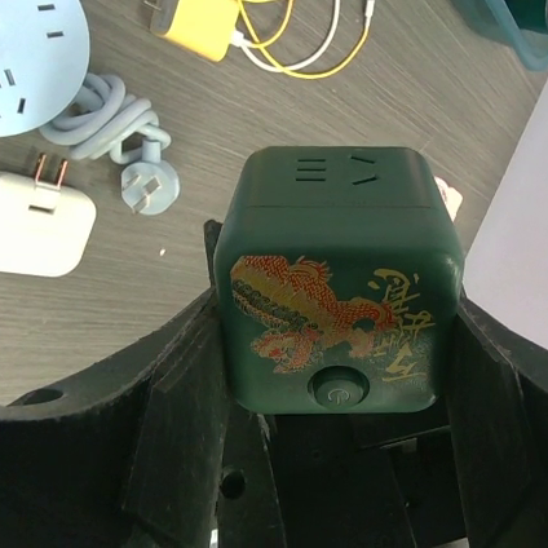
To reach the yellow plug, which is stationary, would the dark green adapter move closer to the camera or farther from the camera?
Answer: farther
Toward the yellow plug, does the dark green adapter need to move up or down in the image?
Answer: up
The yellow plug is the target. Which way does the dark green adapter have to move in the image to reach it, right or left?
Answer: left
